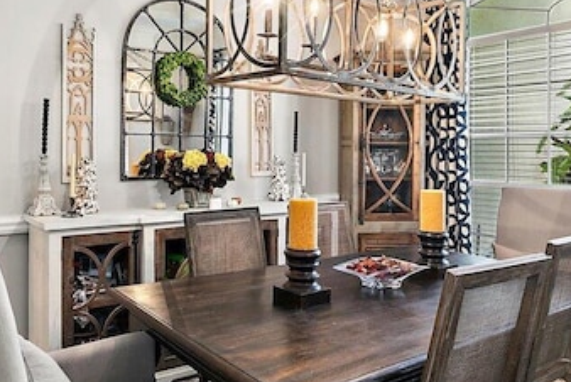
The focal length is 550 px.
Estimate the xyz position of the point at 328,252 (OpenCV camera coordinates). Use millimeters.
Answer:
(300, 447, 4104)

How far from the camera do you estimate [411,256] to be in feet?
10.00

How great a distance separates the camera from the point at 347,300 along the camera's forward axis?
2.22 metres

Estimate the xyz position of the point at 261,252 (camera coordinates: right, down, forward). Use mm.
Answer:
(-139, 322, 2903)

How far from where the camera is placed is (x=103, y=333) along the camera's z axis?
301 centimetres

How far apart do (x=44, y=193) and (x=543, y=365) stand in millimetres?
2505

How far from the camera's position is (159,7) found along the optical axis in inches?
136

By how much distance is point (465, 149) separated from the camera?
4.23 meters

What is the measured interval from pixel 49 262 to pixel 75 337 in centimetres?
44

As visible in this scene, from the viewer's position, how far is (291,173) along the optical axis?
13.8 ft

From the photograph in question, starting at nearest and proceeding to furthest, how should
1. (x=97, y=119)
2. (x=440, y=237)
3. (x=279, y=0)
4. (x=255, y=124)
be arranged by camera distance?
(x=279, y=0) → (x=440, y=237) → (x=97, y=119) → (x=255, y=124)

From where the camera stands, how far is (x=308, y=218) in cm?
220

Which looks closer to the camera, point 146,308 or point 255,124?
point 146,308

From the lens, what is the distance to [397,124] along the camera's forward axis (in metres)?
4.37

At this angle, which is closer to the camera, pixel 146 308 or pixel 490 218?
pixel 146 308

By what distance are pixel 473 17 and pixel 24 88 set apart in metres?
3.37

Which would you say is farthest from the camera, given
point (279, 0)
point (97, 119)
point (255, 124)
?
point (255, 124)

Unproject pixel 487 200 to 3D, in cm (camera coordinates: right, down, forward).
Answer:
(152, 6, 439)

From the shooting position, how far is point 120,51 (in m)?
3.34

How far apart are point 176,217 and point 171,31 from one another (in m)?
1.27

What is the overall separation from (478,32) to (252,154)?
2001 millimetres

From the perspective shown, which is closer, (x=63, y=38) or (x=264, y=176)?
(x=63, y=38)

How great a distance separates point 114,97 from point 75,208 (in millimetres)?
767
